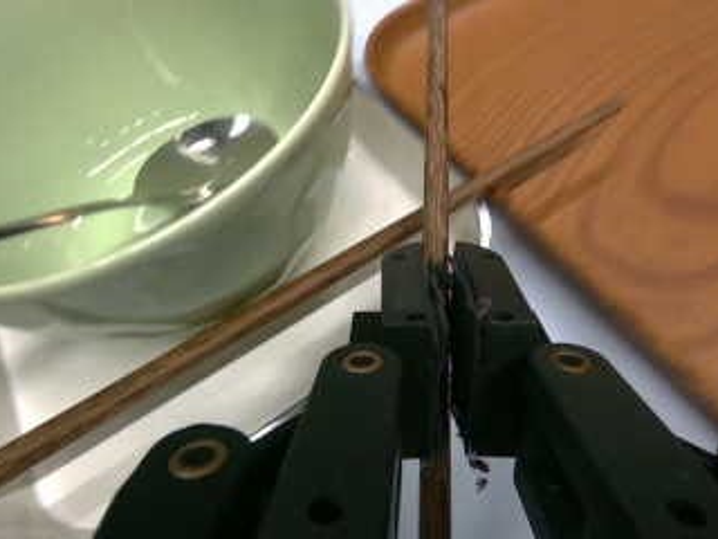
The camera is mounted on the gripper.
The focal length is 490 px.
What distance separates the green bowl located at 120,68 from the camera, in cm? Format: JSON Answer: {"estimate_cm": 16.3}
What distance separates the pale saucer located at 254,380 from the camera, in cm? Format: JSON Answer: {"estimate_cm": 13.9}
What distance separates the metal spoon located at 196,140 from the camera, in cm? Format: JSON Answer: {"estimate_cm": 16.4}
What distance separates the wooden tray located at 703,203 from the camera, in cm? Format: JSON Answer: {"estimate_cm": 14.2}
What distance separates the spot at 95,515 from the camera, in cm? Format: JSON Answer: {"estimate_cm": 12.8}
